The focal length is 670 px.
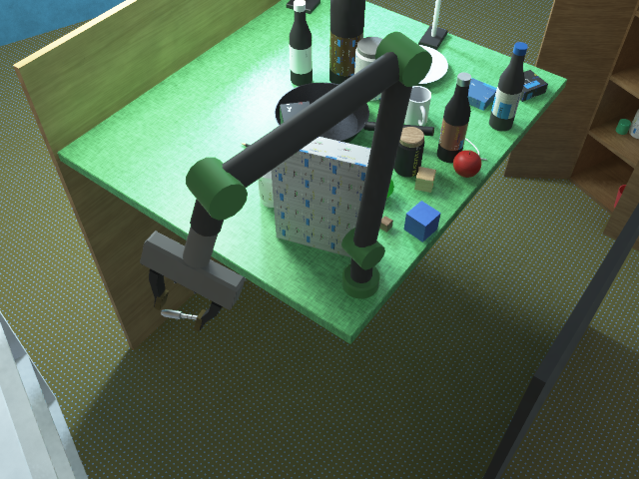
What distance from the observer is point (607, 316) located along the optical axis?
2446 millimetres

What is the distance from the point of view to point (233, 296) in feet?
3.227

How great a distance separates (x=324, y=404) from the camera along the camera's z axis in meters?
2.222

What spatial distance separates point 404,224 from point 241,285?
1.918ft

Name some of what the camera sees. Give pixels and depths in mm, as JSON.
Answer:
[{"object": "box", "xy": [480, 94], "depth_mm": 1760}, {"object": "block", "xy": [424, 179], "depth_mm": 1537}, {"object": "bottle", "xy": [455, 121], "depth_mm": 1531}]

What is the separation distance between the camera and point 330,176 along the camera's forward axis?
127.5 cm

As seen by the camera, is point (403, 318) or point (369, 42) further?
point (403, 318)

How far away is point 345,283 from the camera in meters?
1.355

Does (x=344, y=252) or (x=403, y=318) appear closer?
(x=344, y=252)

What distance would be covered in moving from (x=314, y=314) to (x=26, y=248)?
174.2 centimetres

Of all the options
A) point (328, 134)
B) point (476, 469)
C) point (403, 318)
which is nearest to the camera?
point (328, 134)

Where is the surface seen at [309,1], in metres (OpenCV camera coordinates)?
(-0.032, -0.737, 2.076)

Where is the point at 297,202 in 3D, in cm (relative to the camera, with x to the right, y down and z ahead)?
(-4.6, -7.6, 136.4)

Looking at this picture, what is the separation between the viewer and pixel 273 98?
1792 millimetres

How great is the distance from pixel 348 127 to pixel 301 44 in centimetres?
24.9

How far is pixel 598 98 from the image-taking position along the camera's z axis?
2572 mm

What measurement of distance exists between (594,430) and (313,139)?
1.696m

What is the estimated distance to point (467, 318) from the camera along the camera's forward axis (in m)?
2.440
